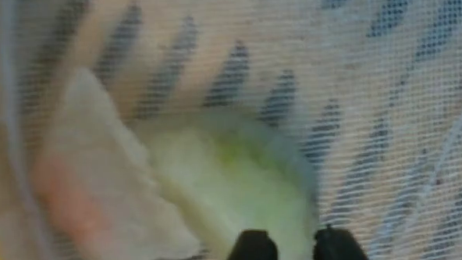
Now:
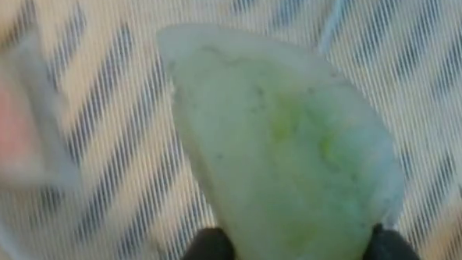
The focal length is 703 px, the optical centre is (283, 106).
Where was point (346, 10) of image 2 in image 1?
out of view
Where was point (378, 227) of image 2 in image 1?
on the gripper
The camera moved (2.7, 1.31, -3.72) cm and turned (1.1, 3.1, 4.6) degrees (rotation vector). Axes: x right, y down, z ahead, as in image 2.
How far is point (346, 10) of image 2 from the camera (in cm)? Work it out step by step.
In image 1: out of view, so can't triangulate
Depth ≈ 22.3 cm
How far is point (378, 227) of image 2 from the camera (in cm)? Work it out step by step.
In image 1: it moves with the camera, so can't triangulate
Depth ≈ 11.6 cm
